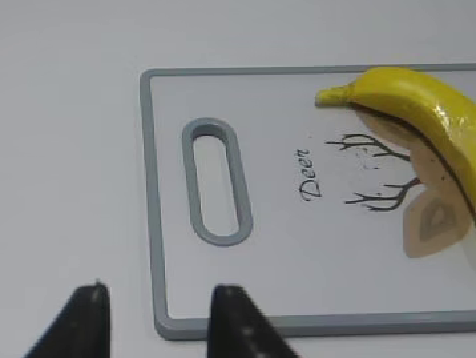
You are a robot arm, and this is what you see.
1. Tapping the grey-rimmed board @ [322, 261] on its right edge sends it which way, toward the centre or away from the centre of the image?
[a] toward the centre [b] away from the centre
[a]
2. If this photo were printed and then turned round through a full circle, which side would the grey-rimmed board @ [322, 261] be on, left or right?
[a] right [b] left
[a]
